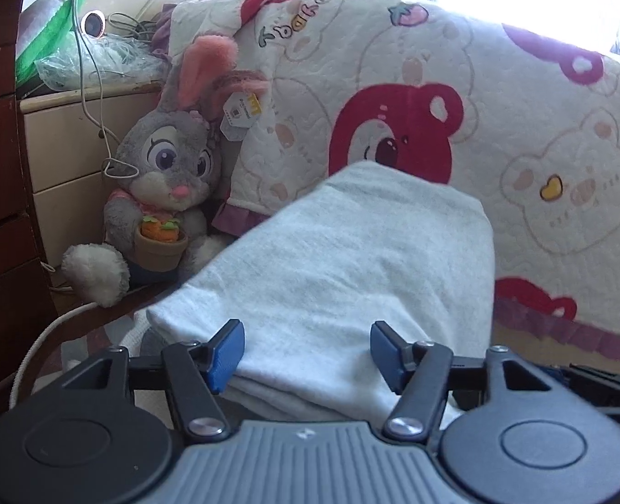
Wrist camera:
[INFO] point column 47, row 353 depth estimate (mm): 345
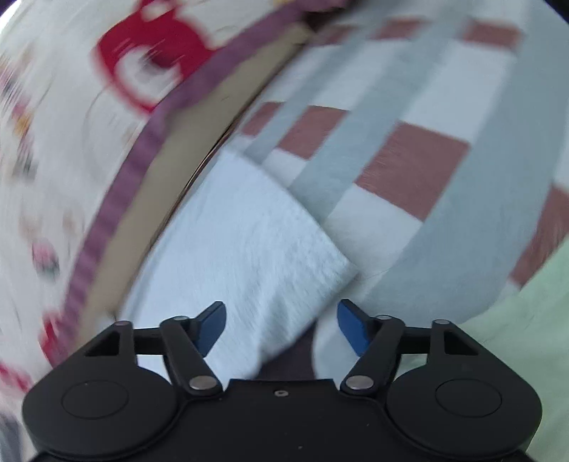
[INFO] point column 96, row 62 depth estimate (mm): 249
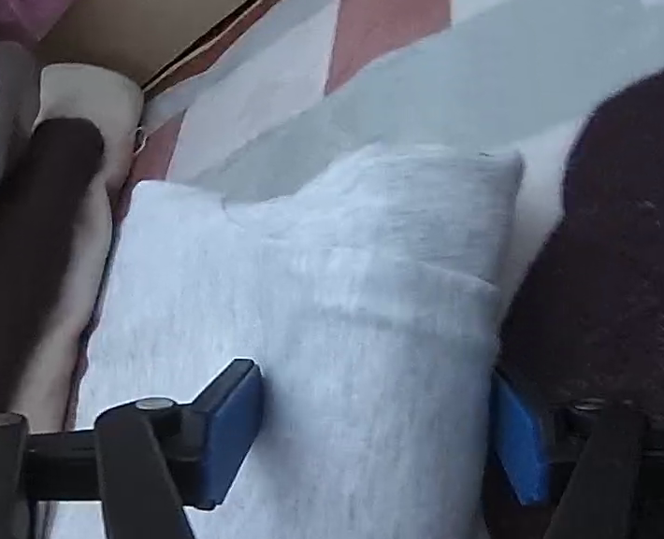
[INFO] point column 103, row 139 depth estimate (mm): 403
